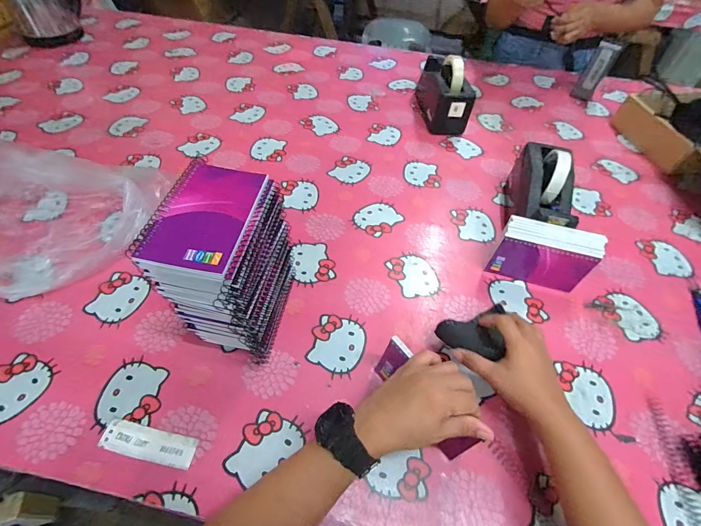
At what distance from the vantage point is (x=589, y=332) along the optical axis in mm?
504

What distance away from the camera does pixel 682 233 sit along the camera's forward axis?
25.70 inches

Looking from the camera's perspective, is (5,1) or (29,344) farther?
(5,1)

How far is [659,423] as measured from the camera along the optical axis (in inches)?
17.14

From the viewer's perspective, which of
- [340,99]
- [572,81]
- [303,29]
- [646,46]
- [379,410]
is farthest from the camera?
[303,29]

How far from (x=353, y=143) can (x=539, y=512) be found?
2.236 ft

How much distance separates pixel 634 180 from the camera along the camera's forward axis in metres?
0.738

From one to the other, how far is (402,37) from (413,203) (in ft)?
6.147

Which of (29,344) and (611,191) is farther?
(611,191)

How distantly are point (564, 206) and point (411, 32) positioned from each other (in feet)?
6.406

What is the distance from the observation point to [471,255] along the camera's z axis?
582mm

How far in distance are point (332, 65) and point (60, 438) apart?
1017 millimetres

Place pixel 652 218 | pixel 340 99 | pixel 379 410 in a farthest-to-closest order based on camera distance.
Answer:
pixel 340 99 → pixel 652 218 → pixel 379 410

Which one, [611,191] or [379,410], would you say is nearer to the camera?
[379,410]

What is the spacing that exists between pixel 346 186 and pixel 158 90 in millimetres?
553

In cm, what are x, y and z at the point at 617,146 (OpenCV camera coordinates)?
(59.9, -26.3, 81.0)

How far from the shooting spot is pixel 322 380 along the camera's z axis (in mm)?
432

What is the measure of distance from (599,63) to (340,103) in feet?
2.099

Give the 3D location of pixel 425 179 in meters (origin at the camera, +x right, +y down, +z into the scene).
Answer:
(0.145, -0.163, 0.690)

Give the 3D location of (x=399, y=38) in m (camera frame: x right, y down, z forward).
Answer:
(0.282, -1.318, 2.060)

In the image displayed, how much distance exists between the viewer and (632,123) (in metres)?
0.835

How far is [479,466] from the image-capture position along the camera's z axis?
38.8 centimetres

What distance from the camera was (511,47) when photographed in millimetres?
1074
